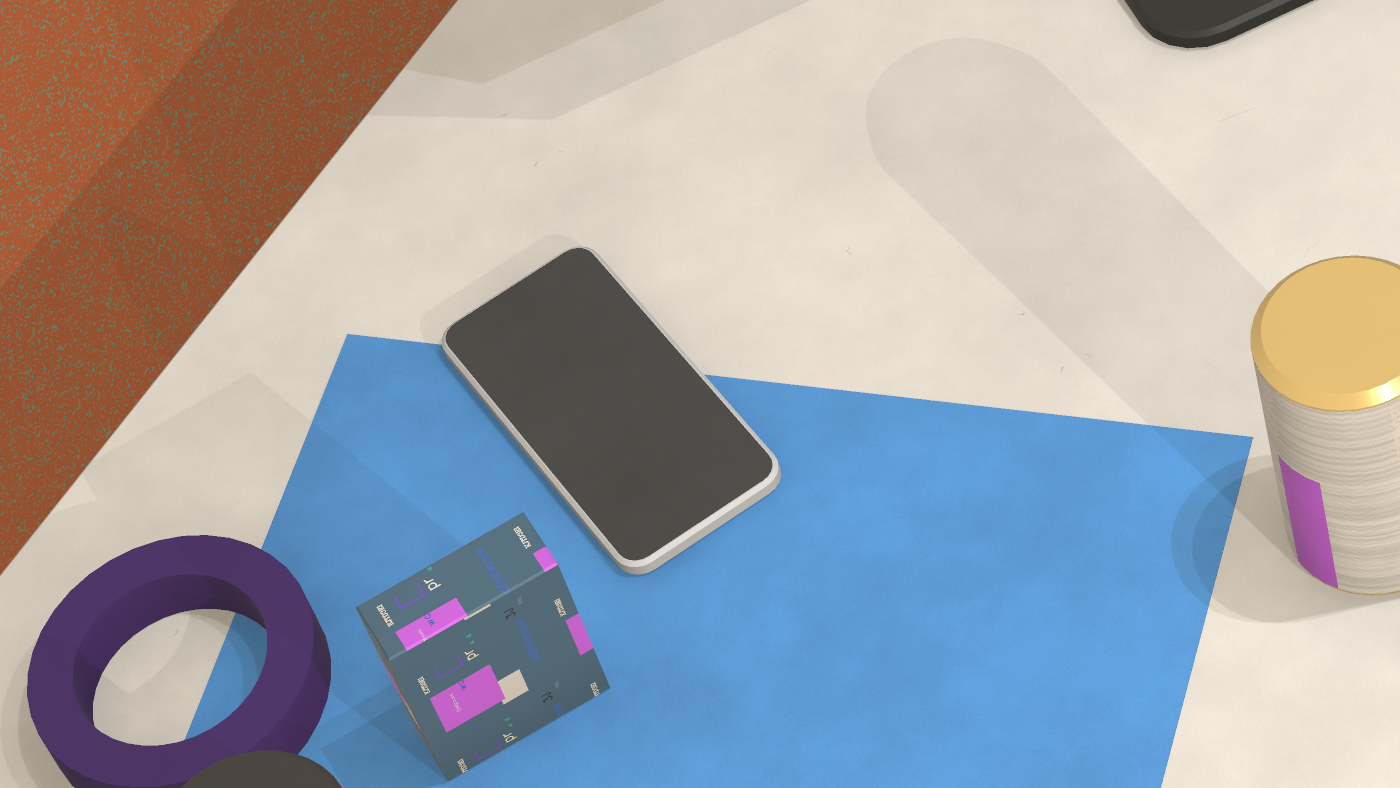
Question: The box at pixel (x=484, y=646) is how far from the camera, in meters? Answer in JSON.
Answer: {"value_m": 1.60}

Question: The phone at pixel (x=611, y=410) is how far from the camera, in meters? Answer in JSON.
Answer: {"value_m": 1.72}

Question: Point (x=838, y=733) is how far from the camera, in meters? Answer in JSON.
Answer: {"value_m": 1.62}

Question: Point (x=729, y=476) is how far from the camera, in meters? Answer in JSON.
Answer: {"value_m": 1.69}

